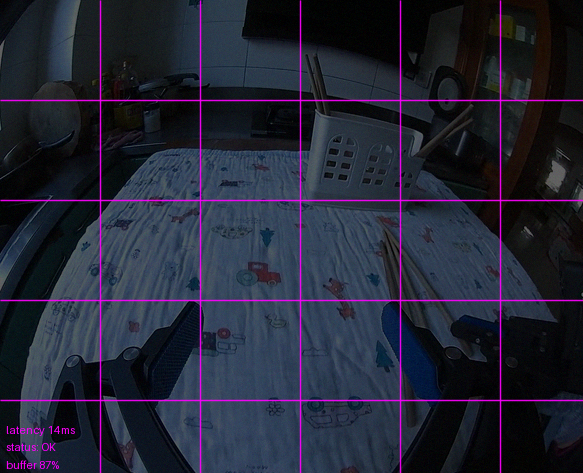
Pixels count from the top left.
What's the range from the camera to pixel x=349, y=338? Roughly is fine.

20 centimetres or so.

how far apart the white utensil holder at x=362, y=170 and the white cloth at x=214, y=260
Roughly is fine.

Close to 25 centimetres.

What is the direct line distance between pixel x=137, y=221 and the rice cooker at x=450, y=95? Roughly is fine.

It comes to 146 centimetres.

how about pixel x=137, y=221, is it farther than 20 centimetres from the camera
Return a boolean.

True

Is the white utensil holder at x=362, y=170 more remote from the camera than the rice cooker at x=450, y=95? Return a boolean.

False

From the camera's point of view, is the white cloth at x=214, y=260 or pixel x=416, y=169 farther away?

That would be pixel x=416, y=169.

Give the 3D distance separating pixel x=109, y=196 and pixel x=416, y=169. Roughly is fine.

Straight line: 80 centimetres.

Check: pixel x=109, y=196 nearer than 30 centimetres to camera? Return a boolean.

False

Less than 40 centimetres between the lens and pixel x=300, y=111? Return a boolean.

False

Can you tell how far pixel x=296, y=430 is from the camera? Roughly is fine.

Around 13 centimetres.

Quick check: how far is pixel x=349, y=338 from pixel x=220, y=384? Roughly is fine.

About 12 centimetres apart.

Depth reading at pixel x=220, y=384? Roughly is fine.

Approximately 15 centimetres.

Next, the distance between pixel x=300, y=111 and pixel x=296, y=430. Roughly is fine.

Roughly 99 centimetres in a straight line.

